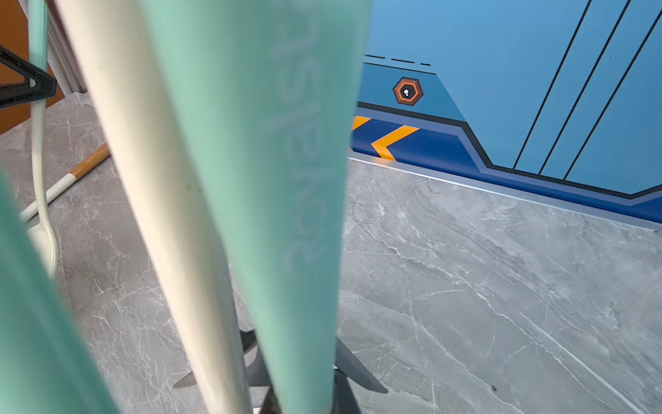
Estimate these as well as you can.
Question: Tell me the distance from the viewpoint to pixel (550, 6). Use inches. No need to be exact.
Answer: 17 inches

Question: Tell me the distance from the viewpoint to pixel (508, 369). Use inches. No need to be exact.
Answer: 15 inches

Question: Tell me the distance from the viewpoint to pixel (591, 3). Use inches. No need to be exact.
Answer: 17 inches

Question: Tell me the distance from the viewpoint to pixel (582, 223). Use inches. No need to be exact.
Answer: 21 inches

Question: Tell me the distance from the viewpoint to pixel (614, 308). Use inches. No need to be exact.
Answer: 17 inches

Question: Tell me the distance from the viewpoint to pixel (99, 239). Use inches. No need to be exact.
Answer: 18 inches

